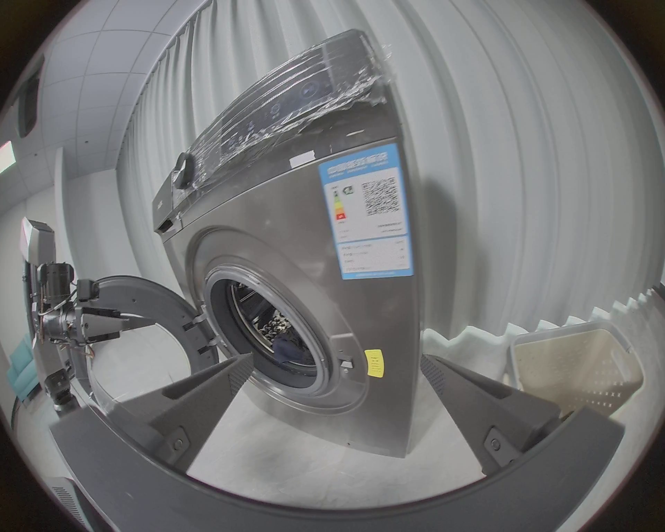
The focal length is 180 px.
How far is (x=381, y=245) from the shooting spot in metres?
0.151

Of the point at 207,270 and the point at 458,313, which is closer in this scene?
the point at 207,270

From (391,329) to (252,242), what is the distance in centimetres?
19.7

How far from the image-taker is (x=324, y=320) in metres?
0.224

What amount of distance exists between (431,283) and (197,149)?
0.810 meters

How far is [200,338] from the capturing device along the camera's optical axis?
1.239ft

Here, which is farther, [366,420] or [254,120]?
[366,420]

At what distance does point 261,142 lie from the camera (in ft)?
0.483

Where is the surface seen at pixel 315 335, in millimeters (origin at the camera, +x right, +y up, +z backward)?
(-26, -101, -247)

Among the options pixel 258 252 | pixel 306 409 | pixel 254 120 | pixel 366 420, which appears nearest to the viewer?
pixel 254 120

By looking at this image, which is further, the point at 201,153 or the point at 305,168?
the point at 201,153

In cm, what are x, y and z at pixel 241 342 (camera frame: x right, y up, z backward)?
(-24.6, -20.8, -43.2)

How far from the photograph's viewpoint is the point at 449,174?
1.644 ft

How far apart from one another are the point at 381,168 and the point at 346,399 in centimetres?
35.5

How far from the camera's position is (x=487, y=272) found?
1.955 ft

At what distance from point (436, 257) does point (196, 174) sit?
74.7 centimetres

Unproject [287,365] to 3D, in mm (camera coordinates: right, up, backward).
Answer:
(-121, -267, -434)

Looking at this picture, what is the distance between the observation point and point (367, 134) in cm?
12.0

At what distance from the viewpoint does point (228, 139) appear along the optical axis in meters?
0.165

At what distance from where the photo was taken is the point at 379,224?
14.5 centimetres

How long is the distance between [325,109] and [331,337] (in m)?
0.250

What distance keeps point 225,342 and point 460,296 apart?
83.1 cm

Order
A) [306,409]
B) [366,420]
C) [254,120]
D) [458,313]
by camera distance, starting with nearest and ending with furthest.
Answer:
[254,120], [366,420], [306,409], [458,313]
